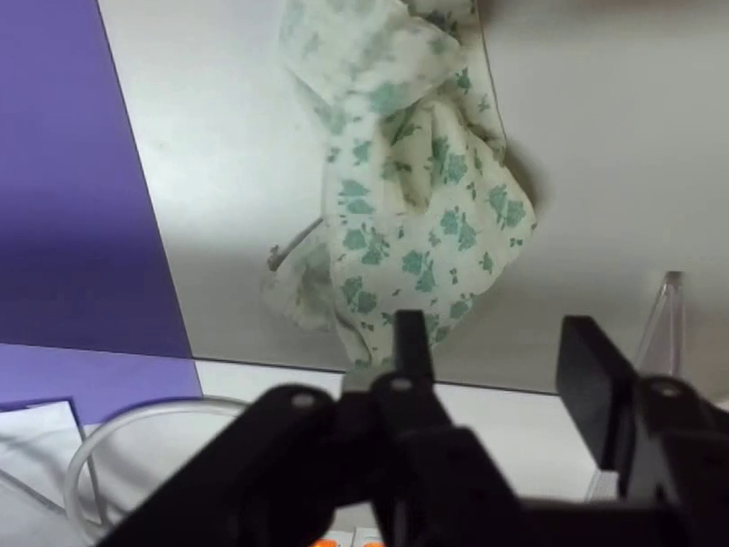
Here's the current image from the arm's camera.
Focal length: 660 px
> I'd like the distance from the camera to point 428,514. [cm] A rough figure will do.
Its depth is about 9cm.
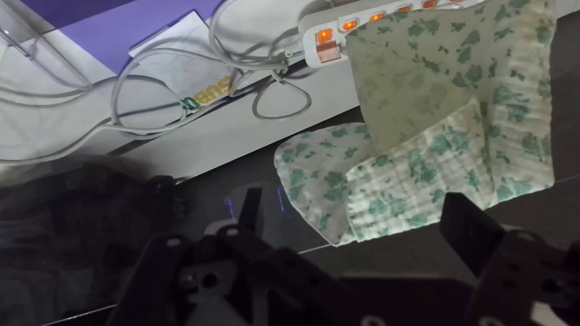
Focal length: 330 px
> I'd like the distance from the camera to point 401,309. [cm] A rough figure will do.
Its depth is about 8cm.
